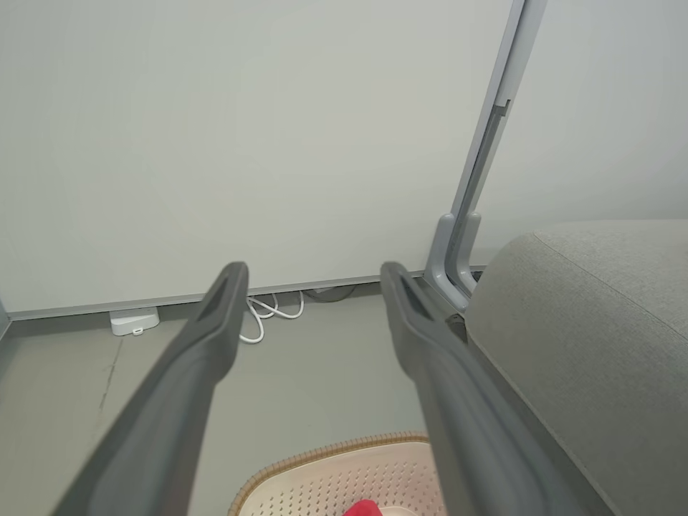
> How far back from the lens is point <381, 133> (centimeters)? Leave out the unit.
67.3
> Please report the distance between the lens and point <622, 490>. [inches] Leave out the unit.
16.2
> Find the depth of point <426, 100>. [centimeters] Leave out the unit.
67.0
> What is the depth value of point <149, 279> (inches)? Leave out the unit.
26.4
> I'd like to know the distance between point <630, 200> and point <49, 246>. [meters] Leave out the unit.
1.427
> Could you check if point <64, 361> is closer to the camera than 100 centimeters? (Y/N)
Y
